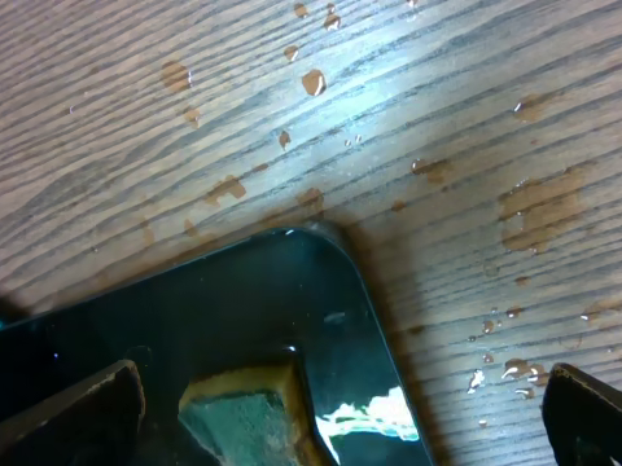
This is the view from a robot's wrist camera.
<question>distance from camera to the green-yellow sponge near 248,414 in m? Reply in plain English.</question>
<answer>It's roughly 0.192 meters from the lens.</answer>
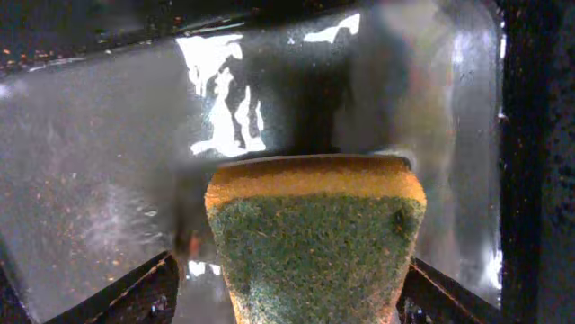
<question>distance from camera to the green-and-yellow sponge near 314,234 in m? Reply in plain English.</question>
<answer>It's roughly 0.067 meters from the lens.</answer>
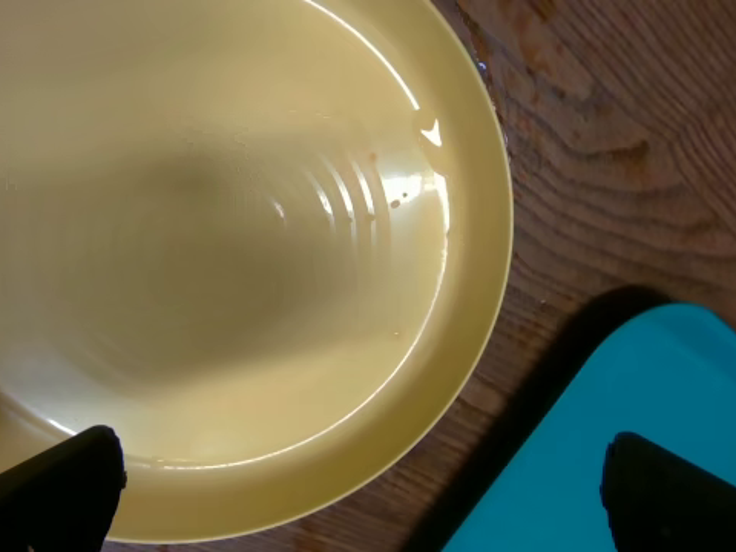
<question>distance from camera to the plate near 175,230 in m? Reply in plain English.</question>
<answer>It's roughly 0.161 meters from the lens.</answer>
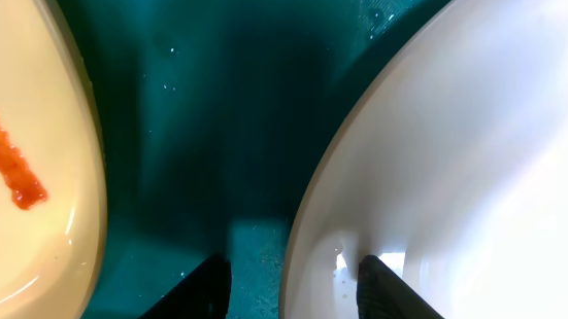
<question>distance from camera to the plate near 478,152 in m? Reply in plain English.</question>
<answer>It's roughly 0.092 meters from the lens.</answer>
